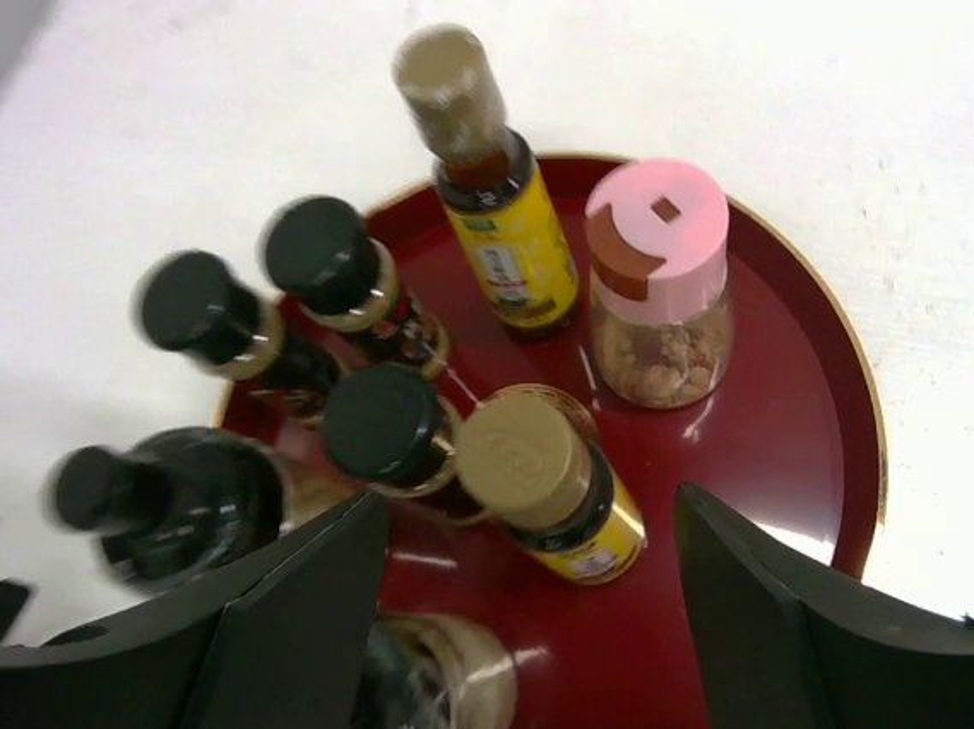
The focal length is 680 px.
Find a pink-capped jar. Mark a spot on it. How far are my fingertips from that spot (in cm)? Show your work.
Where the fingertips would meet: at (528, 504), depth ~ 14.9 cm
Pink-capped jar: at (656, 213), depth ~ 21.8 cm
Forward = object depth - fingertip depth = 21.8 - 14.9 = 6.9 cm
Right of the fingertips ~ 3.9 cm
Down from the fingertips ~ -8.5 cm
Total distance = sqrt(forward**2 + right**2 + down**2) = sqrt(6.9**2 + 3.9**2 + (-8.5)**2) = 11.6 cm
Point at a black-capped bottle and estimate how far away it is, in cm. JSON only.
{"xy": [195, 312], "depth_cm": 24.3}
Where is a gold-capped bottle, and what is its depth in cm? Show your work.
Position in the image: (497, 201)
Edge pixels: (442, 198), (534, 162)
Size in the image = sqrt((534 - 442)**2 + (198 - 162)**2) = 99 px
True size ~ 3.5 cm
Distance = focal length * true size / size in the image = 680 * 3.5 / 99 = 24.0 cm
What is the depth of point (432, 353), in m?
0.321
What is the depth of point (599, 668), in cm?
28.1
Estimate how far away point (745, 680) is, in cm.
9.7
